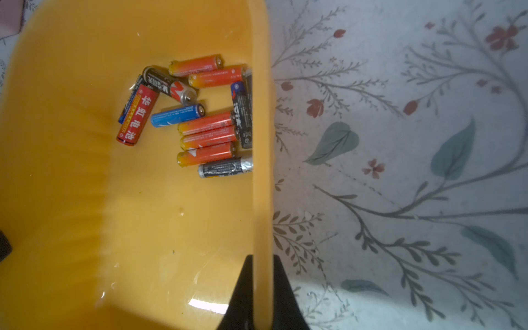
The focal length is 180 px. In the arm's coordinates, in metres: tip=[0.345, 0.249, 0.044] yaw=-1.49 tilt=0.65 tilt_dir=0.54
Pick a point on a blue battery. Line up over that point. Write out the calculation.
Blue battery: at (186, 113)
Spot straight below the gripper: (276, 248)
Offset right in the picture ~ -0.068 m
Offset up in the picture ~ 0.089 m
Picture right, in the arm's axes = (cos(yaw), sin(yaw)) = (cos(-1.49), sin(-1.49)) = (0.081, -0.997)
Picture up, in the arm's axes = (-sin(yaw), cos(yaw)) = (0.997, 0.081)
Move = offset right * picture right + offset up * picture up = -0.068 * (0.081, -0.997) + 0.089 * (0.997, 0.081) = (0.083, 0.075) m
Goal = tip + move = (0.345, 0.249) + (0.083, 0.075) = (0.428, 0.324) m
Distance to move = sqrt(0.083**2 + 0.075**2) = 0.112 m
Lined up already (within 0.02 m)? 0.112 >= 0.02, so no
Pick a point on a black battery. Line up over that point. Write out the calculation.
Black battery: at (239, 94)
Spot straight below the gripper: (276, 248)
Offset right in the picture ~ -0.024 m
Offset up in the picture ~ 0.097 m
Picture right, in the arm's axes = (cos(yaw), sin(yaw)) = (cos(-1.49), sin(-1.49)) = (0.081, -0.997)
Picture up, in the arm's axes = (-sin(yaw), cos(yaw)) = (0.997, 0.081)
Move = offset right * picture right + offset up * picture up = -0.024 * (0.081, -0.997) + 0.097 * (0.997, 0.081) = (0.095, 0.032) m
Goal = tip + move = (0.345, 0.249) + (0.095, 0.032) = (0.440, 0.281) m
Distance to move = sqrt(0.095**2 + 0.032**2) = 0.100 m
Lined up already (within 0.02 m)? 0.100 >= 0.02, so no
